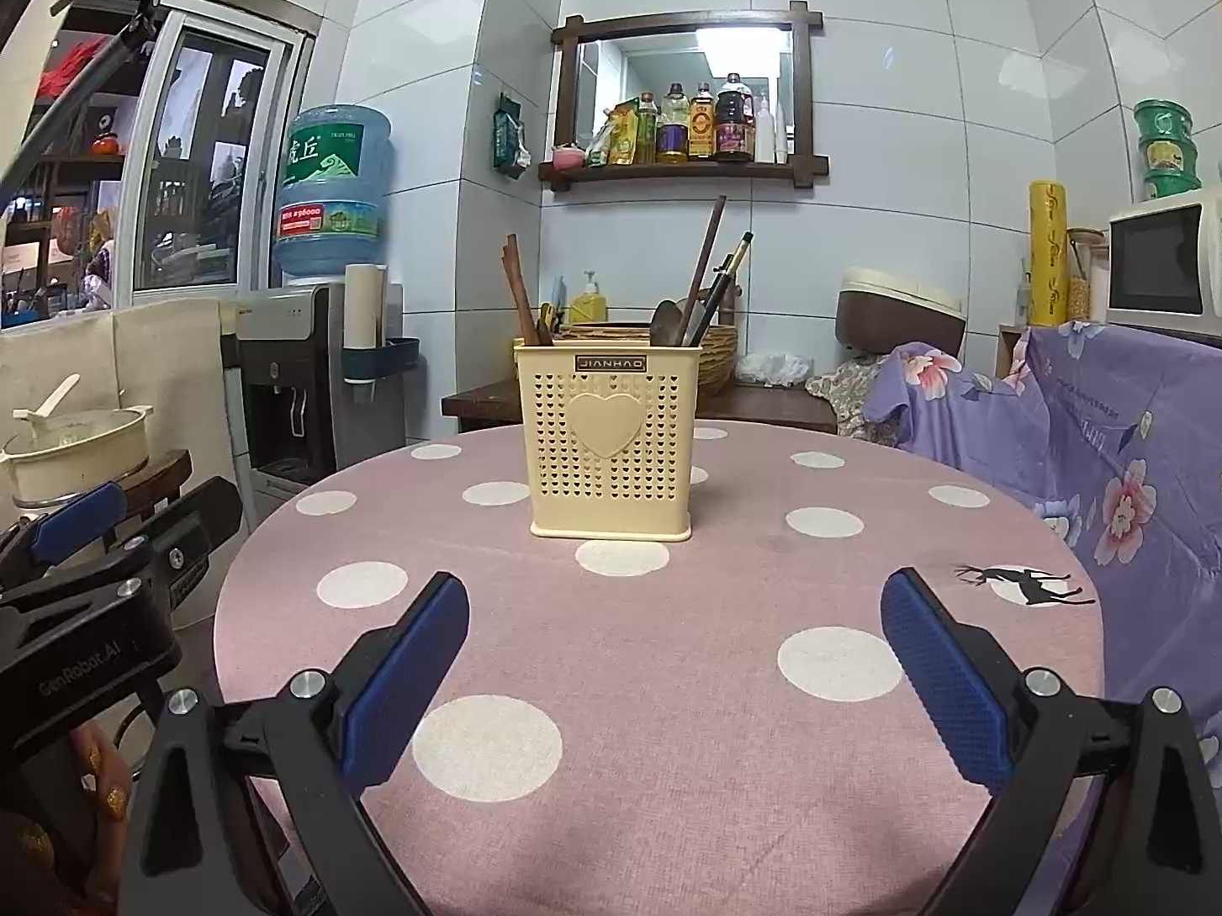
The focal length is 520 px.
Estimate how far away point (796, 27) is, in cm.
105.9
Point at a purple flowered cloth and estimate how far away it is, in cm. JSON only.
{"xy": [1104, 436], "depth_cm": 64.1}
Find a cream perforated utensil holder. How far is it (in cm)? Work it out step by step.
Position in the image: (610, 413)
Endpoints: (525, 436), (691, 443)
Span in pixels = sqrt((691 - 525)^2 + (443 - 436)^2) = 166 px
Physical span: about 12.9 cm
Depth = focal length * physical span / span in pixels = 520 * 12.9 / 166 = 40.4 cm
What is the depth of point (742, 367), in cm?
125.9
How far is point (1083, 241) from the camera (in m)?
0.860
